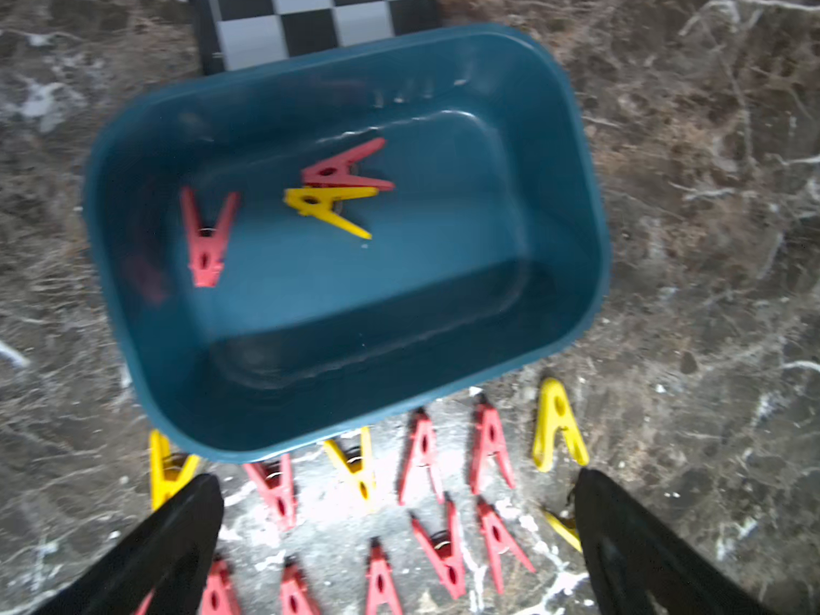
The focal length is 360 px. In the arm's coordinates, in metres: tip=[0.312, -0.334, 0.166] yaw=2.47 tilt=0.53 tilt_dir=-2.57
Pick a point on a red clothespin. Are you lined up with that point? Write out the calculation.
Red clothespin: pixel (209, 242)
Where the gripper would land: (357, 383)
Gap right in the picture ≈ -0.085 m
Gap up in the picture ≈ 0.076 m
Picture right, in the arm's axes = (cos(yaw), sin(yaw)) = (cos(2.47), sin(2.47)) = (-0.783, 0.622)
Picture up, in the arm's axes = (-sin(yaw), cos(yaw)) = (-0.622, -0.783)
Move = gap right × picture right + gap up × picture up = -0.085 × (-0.783, 0.622) + 0.076 × (-0.622, -0.783) = (0.019, -0.112) m
Goal = tip + move = (0.312, -0.334) + (0.019, -0.112) = (0.331, -0.446) m
Distance to move = √(0.019² + (-0.112)²) = 0.114 m
Lined up (within 0.02 m)? 0.114 ≥ 0.02, so no
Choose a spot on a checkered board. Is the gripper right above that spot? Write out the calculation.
Checkered board: pixel (270, 12)
Where the gripper would land: (357, 383)
Gap right in the picture ≈ -0.048 m
Gap up in the picture ≈ 0.196 m
Picture right, in the arm's axes = (cos(yaw), sin(yaw)) = (cos(2.47), sin(2.47)) = (-0.783, 0.622)
Picture up, in the arm's axes = (-sin(yaw), cos(yaw)) = (-0.622, -0.783)
Move = gap right × picture right + gap up × picture up = -0.048 × (-0.783, 0.622) + 0.196 × (-0.622, -0.783) = (-0.084, -0.183) m
Goal = tip + move = (0.312, -0.334) + (-0.084, -0.183) = (0.228, -0.517) m
Distance to move = √((-0.084)² + (-0.183)²) = 0.201 m
Lined up (within 0.02 m)? 0.201 ≥ 0.02, so no
